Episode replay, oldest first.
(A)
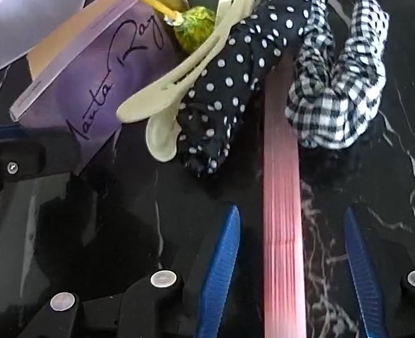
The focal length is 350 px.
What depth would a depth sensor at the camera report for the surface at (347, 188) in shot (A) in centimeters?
13.1 cm
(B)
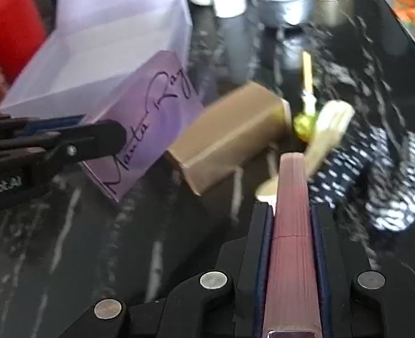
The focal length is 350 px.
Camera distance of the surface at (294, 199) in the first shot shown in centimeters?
13.2 cm
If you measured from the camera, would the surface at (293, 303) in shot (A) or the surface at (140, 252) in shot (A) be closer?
The surface at (293, 303) in shot (A)
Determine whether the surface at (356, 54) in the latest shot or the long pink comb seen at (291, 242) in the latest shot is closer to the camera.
The long pink comb seen at (291, 242) in the latest shot
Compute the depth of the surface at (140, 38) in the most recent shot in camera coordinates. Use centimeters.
51.6 cm
